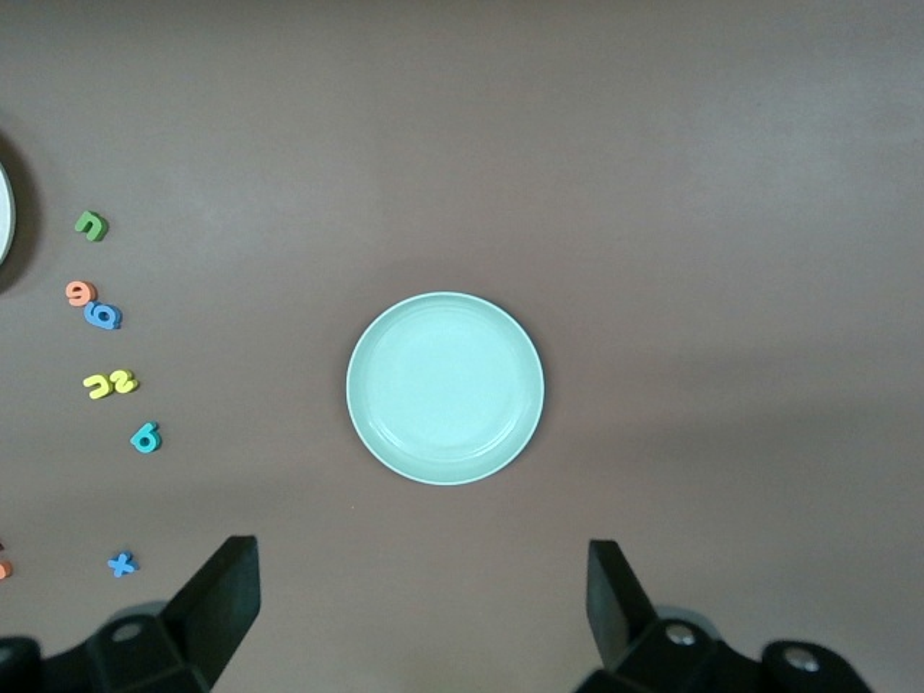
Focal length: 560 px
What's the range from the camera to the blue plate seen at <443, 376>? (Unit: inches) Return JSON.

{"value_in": 22.8}

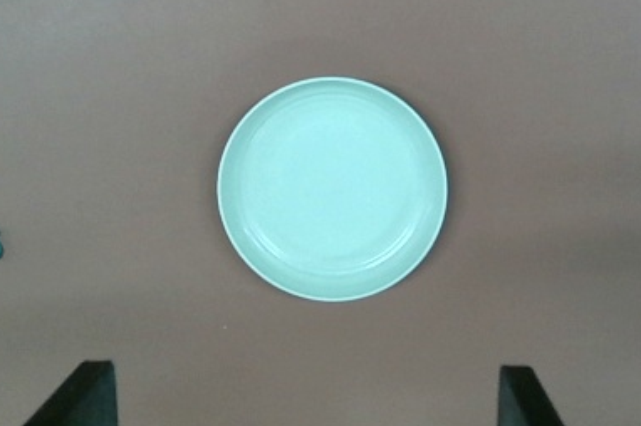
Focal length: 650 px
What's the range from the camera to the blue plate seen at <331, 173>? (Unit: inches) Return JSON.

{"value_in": 22.8}

